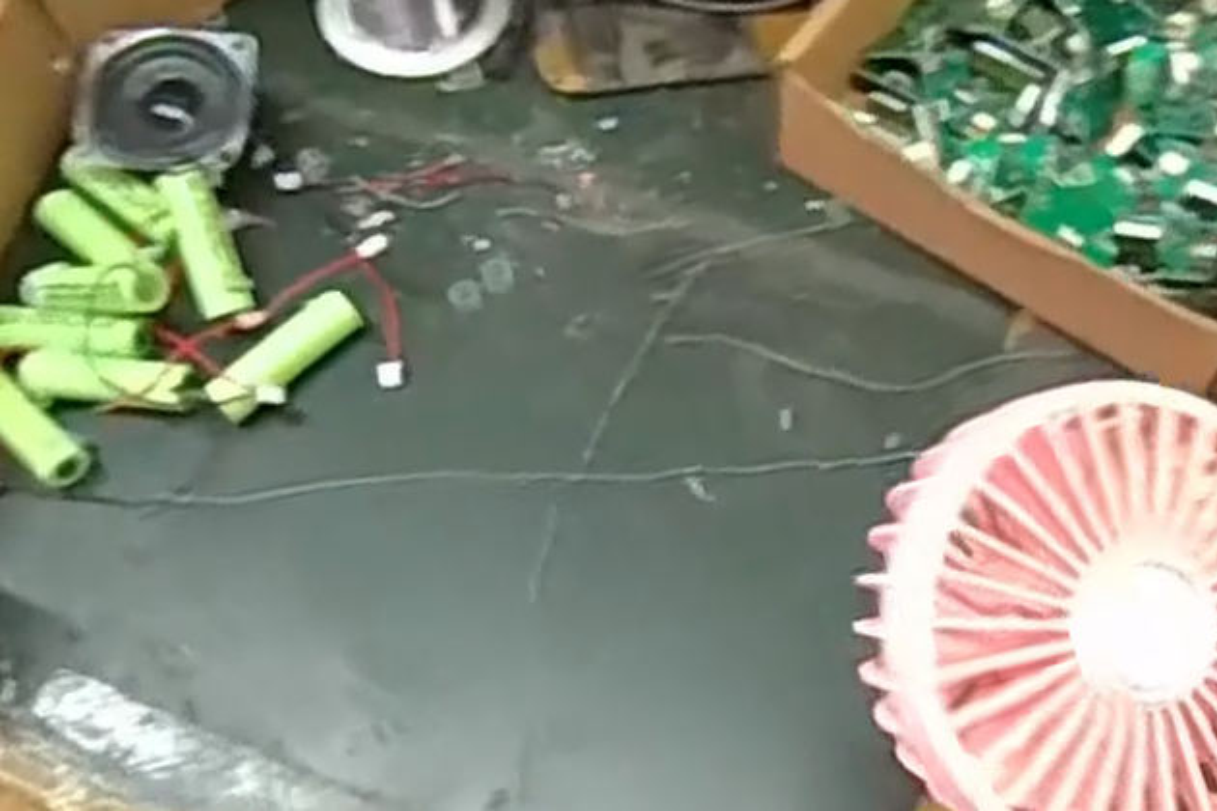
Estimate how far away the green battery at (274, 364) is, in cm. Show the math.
Opposite edges: (220, 413), (354, 304)
Actual span ≈ 5.4 cm
Span in pixels = √((354 − 220)² + (413 − 304)²) = 173 px
Focal length ≈ 1450 px
Distance = focal length × actual span ÷ span in pixels = 1450 × 5.4 ÷ 173 = 45.3 cm
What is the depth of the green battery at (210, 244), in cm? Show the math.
Opposite edges: (182, 169), (231, 316)
Actual span ≈ 5.0 cm
Span in pixels = √((231 − 182)² + (316 − 169)²) = 155 px
Distance = focal length × actual span ÷ span in pixels = 1450 × 5.0 ÷ 155 = 46.8 cm
